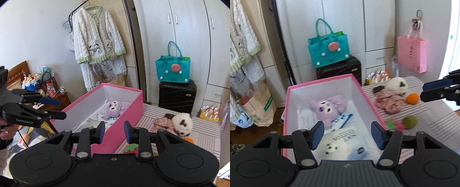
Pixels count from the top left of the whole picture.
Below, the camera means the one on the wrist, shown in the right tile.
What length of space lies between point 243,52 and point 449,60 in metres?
1.513

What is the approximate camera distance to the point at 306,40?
1.007 metres

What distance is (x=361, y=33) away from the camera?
3.691ft

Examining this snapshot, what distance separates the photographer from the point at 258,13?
0.795 meters

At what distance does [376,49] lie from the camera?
1.269 meters

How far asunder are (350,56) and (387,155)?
43.39 inches

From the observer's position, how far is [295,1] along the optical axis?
78.8 centimetres

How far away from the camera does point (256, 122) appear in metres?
0.973

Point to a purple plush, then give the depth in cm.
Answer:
[326,108], 38.5 cm

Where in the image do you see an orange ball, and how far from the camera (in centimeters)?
(412, 98), 42.8 centimeters

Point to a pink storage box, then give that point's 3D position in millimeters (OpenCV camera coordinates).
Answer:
(326, 80), at (-58, -40, 405)

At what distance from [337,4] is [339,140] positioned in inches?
40.29

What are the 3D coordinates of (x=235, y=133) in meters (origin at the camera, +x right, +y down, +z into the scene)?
(-1.285, 0.465, 1.108)

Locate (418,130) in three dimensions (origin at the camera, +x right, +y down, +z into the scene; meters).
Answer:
(0.222, 0.113, 0.350)

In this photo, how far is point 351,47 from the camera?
46.29 inches

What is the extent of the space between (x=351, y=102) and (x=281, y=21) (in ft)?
2.862

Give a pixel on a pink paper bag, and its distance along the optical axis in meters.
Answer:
(412, 54), 0.968 meters

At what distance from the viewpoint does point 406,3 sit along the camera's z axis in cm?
91.4

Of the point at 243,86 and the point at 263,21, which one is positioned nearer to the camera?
the point at 263,21

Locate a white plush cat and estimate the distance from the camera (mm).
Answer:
(397, 85), 437 mm

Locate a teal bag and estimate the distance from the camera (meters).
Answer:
(328, 51), 0.936 meters

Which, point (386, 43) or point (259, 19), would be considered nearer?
point (259, 19)

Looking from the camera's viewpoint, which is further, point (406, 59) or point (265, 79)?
point (265, 79)
